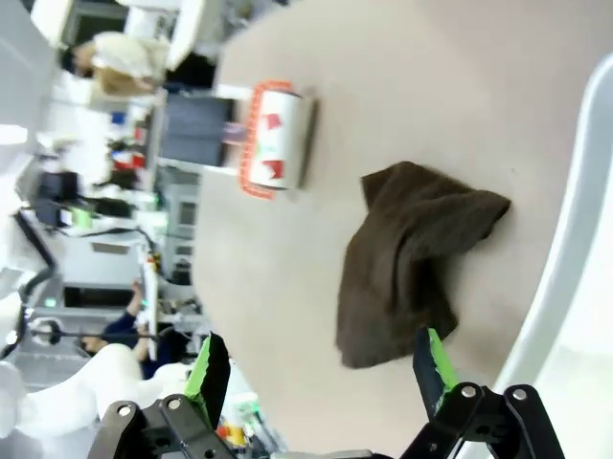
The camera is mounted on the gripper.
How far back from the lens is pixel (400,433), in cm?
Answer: 25.1
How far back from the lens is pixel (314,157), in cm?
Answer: 38.4
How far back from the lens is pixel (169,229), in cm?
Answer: 196.2
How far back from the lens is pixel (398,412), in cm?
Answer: 25.6
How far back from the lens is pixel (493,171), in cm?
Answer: 20.0
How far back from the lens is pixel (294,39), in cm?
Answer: 44.1
